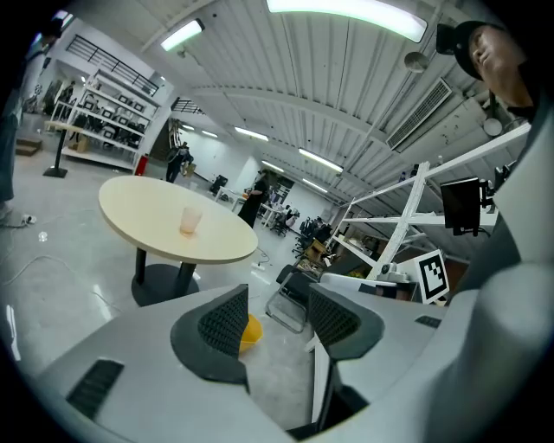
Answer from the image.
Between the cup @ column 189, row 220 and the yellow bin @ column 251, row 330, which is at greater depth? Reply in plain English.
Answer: Checking the cup @ column 189, row 220 against the yellow bin @ column 251, row 330, the farther from the camera turns out to be the yellow bin.
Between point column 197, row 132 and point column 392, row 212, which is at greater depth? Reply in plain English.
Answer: Checking point column 197, row 132 against point column 392, row 212, the farther from the camera turns out to be point column 197, row 132.
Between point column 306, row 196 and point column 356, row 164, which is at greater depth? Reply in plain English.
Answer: Checking point column 306, row 196 against point column 356, row 164, the farther from the camera turns out to be point column 306, row 196.
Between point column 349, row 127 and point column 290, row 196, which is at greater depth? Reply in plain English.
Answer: Checking point column 349, row 127 against point column 290, row 196, the farther from the camera turns out to be point column 290, row 196.
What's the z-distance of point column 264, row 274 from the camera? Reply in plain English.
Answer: The picture puts point column 264, row 274 at a depth of 6.4 feet.
